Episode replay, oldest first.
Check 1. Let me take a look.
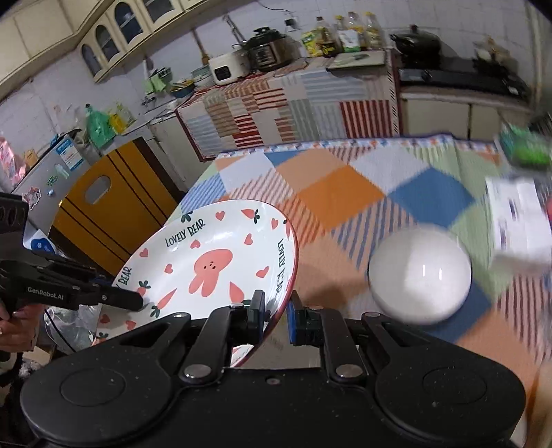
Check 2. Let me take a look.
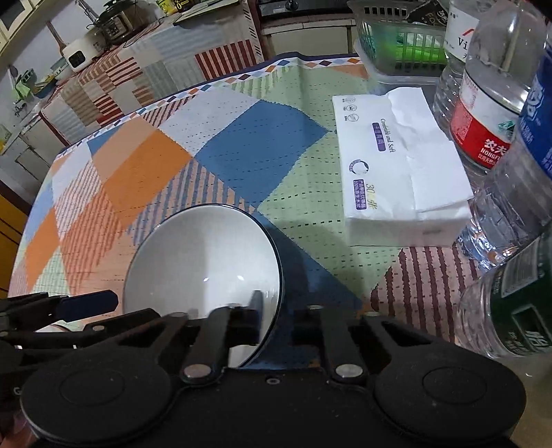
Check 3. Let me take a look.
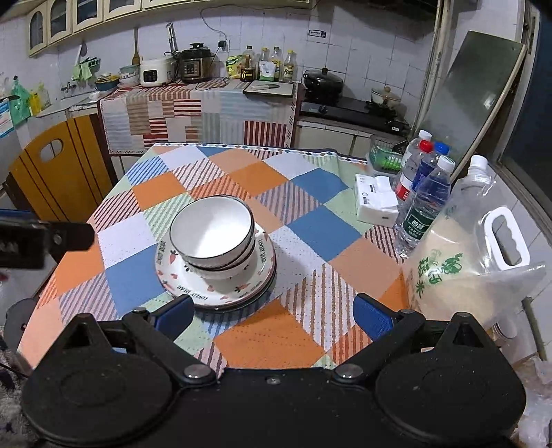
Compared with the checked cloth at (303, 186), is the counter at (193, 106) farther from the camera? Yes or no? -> yes
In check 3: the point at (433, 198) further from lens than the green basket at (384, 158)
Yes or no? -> no
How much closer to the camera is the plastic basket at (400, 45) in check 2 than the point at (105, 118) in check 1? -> 1.7 m
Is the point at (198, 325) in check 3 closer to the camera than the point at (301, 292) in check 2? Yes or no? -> no
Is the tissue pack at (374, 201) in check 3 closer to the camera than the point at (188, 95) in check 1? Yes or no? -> yes
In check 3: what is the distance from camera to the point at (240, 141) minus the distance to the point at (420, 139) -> approximately 1.0 m
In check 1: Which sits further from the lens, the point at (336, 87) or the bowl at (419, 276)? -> the point at (336, 87)
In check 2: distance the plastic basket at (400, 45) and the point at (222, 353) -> approximately 0.3 m
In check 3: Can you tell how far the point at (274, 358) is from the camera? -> approximately 0.3 m
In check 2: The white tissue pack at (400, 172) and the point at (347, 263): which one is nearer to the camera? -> the white tissue pack at (400, 172)
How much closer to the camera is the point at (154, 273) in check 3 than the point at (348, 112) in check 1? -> 0.7 m
